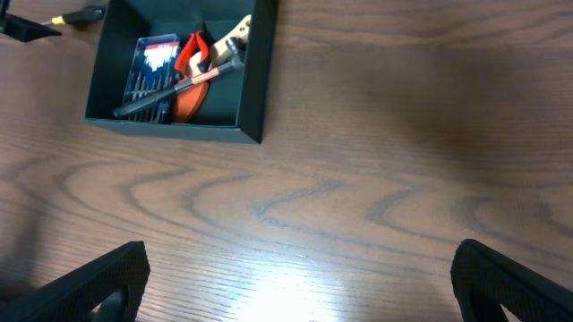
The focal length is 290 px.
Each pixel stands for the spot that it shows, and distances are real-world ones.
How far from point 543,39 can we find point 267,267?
0.416 metres

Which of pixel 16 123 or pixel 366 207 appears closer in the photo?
pixel 366 207

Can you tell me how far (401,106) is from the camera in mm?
348

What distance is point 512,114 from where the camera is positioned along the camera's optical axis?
0.324m

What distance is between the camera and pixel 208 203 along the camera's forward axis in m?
0.371

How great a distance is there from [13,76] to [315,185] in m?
0.523

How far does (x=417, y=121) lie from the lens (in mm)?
341

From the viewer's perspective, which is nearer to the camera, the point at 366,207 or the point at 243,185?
the point at 366,207

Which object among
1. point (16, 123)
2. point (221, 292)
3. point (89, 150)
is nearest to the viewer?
point (221, 292)

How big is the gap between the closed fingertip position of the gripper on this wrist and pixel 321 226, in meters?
0.253

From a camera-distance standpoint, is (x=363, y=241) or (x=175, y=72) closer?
(x=363, y=241)

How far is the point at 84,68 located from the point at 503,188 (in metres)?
0.591

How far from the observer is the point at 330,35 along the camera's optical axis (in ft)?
1.251

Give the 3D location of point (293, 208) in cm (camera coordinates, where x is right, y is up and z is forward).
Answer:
(1.1, -5.9, 35.0)

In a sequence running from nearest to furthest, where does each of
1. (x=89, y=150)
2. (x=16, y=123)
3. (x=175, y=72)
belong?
(x=175, y=72) → (x=89, y=150) → (x=16, y=123)

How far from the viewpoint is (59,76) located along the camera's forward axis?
0.455 metres

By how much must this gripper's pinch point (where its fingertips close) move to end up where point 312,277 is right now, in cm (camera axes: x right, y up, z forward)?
(3.2, -10.0, 23.7)

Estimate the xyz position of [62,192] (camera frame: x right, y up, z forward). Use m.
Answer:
(-0.320, -0.048, 0.415)

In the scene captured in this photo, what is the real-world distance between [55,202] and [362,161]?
1.419 feet

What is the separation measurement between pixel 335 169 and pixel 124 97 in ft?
0.976

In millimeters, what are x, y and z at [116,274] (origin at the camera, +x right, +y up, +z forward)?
(-44, -30, 77)

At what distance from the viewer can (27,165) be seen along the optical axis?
1.427ft

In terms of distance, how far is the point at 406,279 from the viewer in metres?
0.313

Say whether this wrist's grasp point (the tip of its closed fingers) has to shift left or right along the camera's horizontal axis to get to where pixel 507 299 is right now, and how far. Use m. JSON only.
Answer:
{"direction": "right", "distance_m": 0.055}

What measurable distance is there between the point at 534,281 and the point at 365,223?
271 millimetres

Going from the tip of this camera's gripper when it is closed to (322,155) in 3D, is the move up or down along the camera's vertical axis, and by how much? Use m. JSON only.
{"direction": "up", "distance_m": 0.040}

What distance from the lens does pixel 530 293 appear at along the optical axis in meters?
0.064
